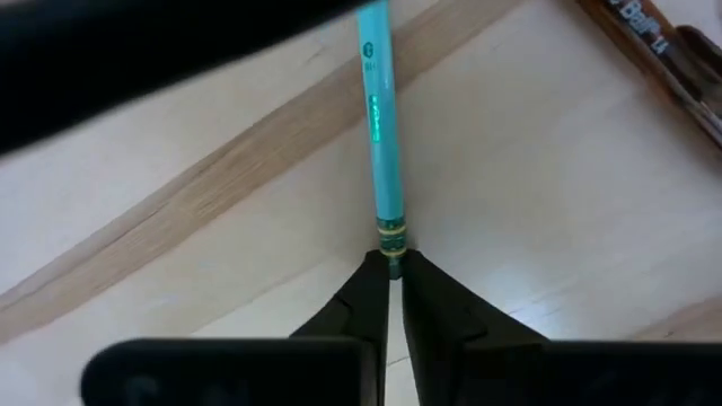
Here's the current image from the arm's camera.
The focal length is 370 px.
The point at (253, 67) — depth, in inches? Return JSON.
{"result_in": 3.0}
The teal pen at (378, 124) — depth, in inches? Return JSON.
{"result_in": 3.1}
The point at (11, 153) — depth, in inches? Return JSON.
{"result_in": 3.4}
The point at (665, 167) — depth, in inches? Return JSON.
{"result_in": 3.2}
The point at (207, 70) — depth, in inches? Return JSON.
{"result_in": 3.1}
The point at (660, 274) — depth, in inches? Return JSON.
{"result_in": 3.6}
